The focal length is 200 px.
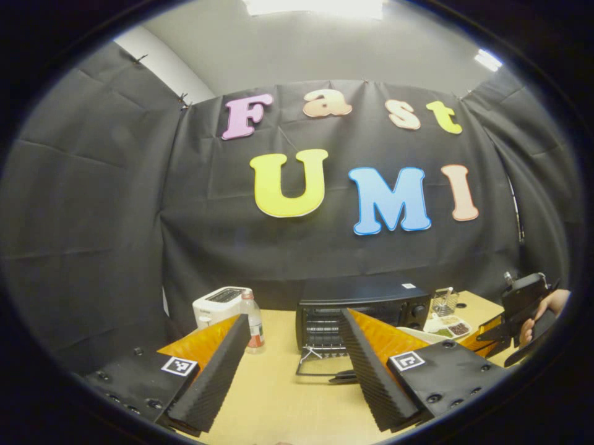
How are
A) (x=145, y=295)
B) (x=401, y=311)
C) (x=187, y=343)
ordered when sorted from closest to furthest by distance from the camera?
(x=187, y=343)
(x=401, y=311)
(x=145, y=295)

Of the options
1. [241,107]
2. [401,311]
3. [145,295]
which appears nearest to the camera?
[401,311]

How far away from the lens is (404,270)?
74.6cm

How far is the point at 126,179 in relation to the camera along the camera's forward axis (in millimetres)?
663

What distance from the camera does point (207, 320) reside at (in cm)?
45.4

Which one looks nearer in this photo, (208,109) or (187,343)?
(187,343)

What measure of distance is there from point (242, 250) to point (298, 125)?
0.757m

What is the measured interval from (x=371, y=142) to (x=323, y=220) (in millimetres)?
502

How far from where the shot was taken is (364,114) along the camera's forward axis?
2.863ft

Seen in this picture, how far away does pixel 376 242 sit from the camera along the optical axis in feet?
2.565

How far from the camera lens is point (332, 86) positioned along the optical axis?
3.119 feet

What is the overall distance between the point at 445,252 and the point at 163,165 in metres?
1.563

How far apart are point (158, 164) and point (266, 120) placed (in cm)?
67.6

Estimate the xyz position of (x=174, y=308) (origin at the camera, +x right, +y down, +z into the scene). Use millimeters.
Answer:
(-672, 540, 841)

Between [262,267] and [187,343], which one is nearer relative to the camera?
[187,343]

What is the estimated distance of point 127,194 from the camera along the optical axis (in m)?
0.667

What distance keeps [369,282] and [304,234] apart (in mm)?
352

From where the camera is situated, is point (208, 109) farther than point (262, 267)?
Yes

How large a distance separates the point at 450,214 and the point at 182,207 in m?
1.333

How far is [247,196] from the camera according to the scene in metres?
0.866

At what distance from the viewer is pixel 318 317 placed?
0.547m

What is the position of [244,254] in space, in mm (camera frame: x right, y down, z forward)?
(-232, 162, 839)

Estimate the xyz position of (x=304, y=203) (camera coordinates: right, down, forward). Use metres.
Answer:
(0.033, -0.092, 0.818)
